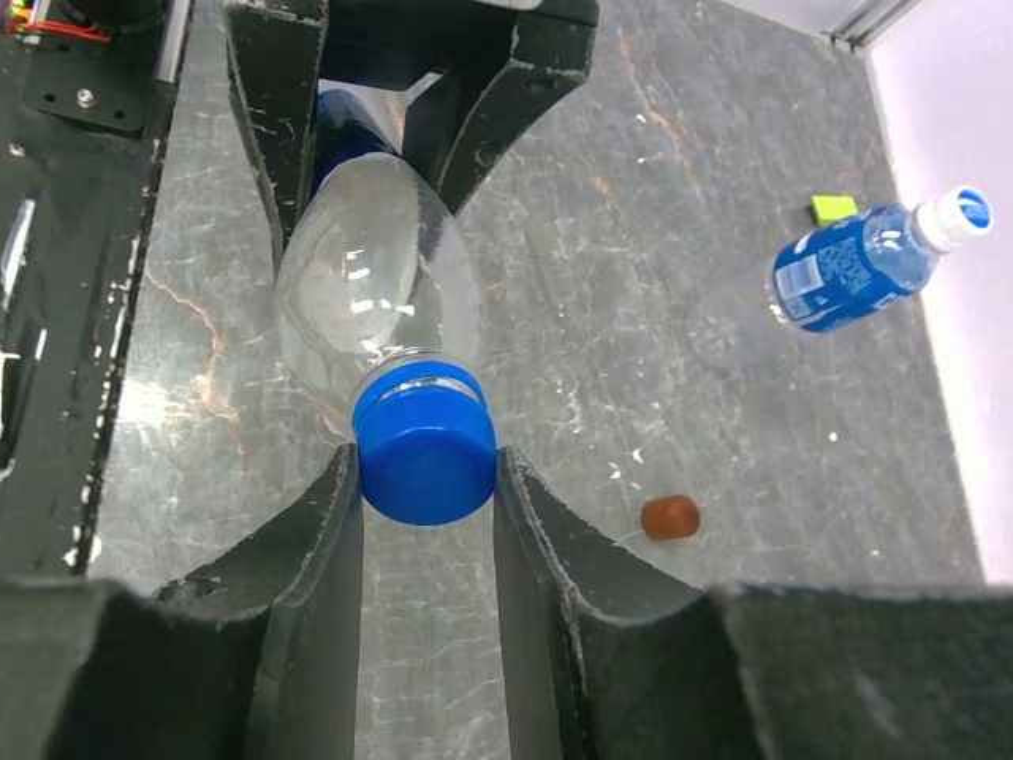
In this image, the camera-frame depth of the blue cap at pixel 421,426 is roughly 134mm.
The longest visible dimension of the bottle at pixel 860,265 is 213mm.
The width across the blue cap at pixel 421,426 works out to 28mm.
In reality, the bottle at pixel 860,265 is 62mm wide.
